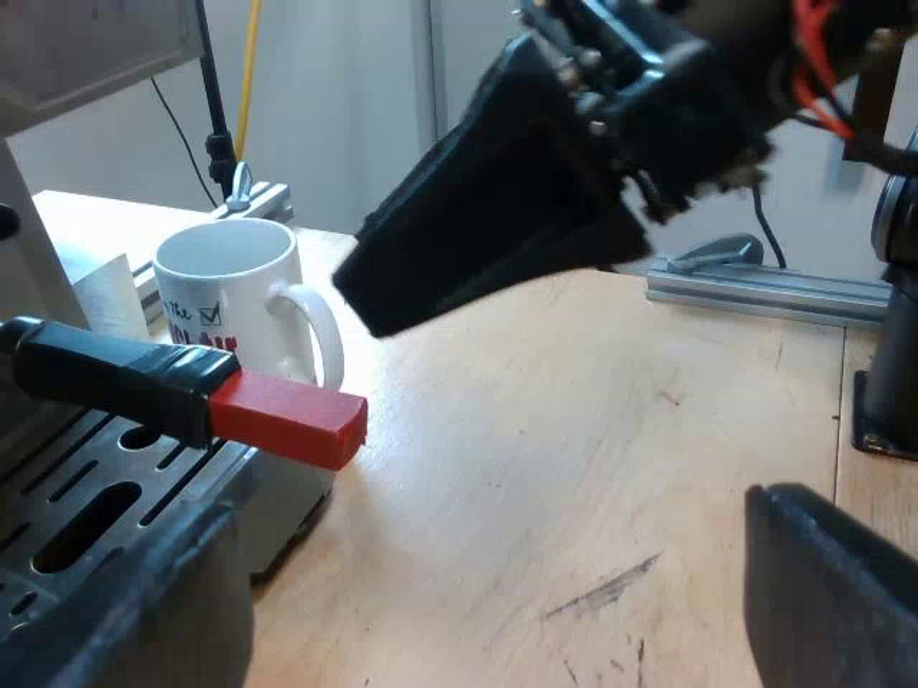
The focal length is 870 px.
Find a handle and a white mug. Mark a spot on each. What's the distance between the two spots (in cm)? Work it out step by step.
Handle: pixel (301, 297), depth ≈ 47.7 cm
White mug: pixel (234, 293), depth ≈ 47.6 cm
Difference across the image ≈ 3.6 cm
Depth difference = 47.7 - 47.6 = 0.1 cm
Straight-line distance = √(difference across the image² + depth difference²) = √(3.6² + 0.1²) = 3.6 cm
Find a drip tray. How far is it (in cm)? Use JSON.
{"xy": [83, 493], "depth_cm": 38.1}
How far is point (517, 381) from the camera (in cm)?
54.6
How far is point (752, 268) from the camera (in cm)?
62.2
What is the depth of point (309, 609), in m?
0.396
